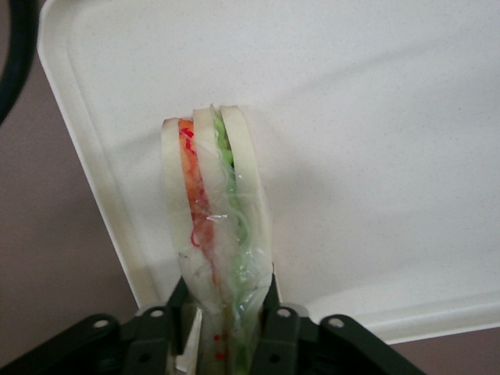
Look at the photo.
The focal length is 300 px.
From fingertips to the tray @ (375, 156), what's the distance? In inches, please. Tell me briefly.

4.6 in.

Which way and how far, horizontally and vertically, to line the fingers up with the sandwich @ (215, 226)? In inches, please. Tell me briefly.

Needs 0.2 in left and 1.6 in up to point at the sandwich @ (215, 226).

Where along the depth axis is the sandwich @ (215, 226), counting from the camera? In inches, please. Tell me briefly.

Maybe 5.3 in.

